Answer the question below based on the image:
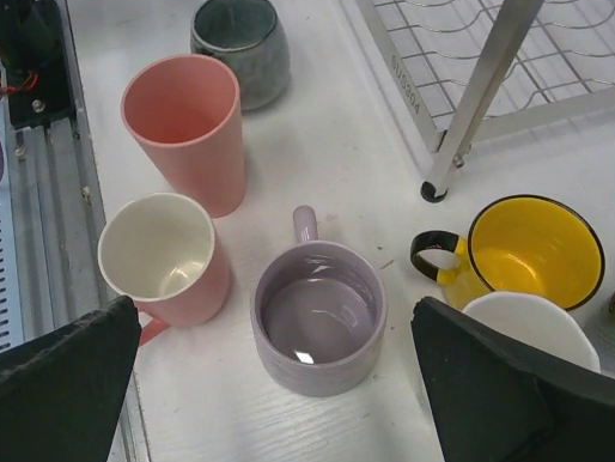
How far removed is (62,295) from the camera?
40.6cm

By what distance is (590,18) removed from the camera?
542 mm

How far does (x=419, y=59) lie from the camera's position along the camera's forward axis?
521 mm

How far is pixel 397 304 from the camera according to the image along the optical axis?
393mm

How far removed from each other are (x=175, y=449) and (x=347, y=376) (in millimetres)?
148

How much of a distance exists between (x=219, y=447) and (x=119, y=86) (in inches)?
15.62

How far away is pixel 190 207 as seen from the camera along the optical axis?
1.078 ft

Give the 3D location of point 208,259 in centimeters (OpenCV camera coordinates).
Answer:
(-6.5, 1.9, 30.4)

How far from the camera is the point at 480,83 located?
0.32m

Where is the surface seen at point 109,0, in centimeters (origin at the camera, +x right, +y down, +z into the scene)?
(-25.1, -29.2, 58.6)

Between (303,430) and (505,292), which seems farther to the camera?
(303,430)

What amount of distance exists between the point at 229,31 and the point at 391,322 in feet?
1.01

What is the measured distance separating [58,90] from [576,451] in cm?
57.8

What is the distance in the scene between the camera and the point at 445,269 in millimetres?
362

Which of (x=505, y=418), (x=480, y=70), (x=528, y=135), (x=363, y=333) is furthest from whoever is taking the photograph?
(x=528, y=135)

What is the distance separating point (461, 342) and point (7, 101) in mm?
576

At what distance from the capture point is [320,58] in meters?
0.53

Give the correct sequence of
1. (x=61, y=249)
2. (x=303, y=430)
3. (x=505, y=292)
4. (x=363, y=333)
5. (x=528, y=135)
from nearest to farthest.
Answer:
(x=505, y=292) < (x=303, y=430) < (x=363, y=333) < (x=61, y=249) < (x=528, y=135)

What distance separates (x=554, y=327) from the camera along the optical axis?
0.28 meters

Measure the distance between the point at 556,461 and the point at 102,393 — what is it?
101mm

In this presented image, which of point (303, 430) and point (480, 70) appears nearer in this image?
point (480, 70)

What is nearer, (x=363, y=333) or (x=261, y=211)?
(x=363, y=333)

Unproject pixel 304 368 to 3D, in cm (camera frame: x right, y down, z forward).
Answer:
(-0.2, 8.6, 28.9)
